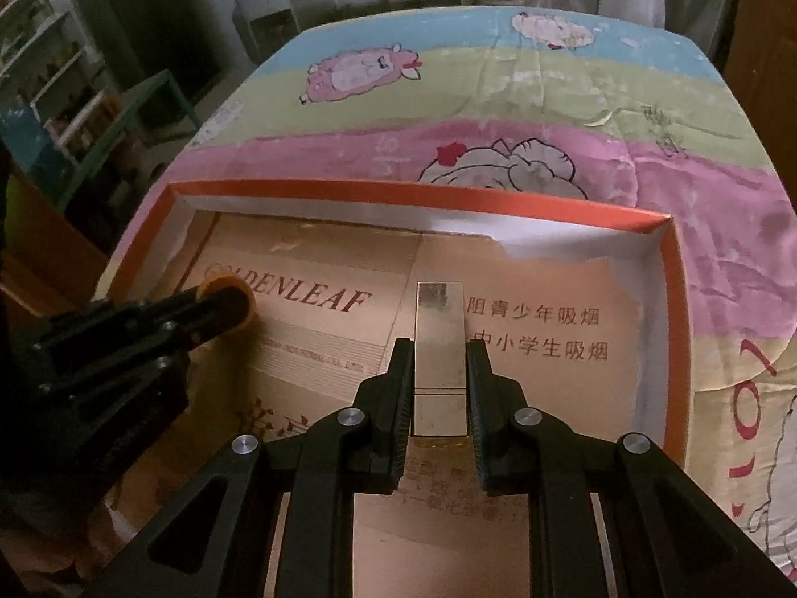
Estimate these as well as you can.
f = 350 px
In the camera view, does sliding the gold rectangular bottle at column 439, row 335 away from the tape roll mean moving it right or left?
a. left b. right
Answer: b
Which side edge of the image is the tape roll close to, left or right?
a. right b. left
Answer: b
